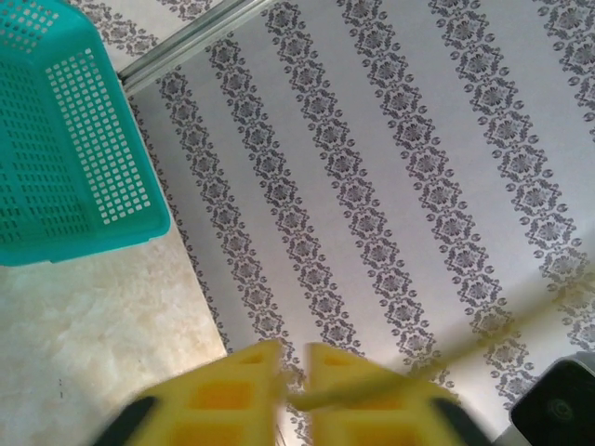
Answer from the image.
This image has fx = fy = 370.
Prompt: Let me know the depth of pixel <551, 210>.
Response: 58.4 cm.

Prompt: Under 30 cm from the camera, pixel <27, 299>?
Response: No.

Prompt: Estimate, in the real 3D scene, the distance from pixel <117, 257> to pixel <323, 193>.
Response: 37.3 cm.

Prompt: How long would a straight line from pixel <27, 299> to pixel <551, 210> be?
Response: 75.0 cm.

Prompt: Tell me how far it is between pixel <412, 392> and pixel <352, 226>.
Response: 63.0 cm.

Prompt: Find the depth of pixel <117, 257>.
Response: 55.6 cm.

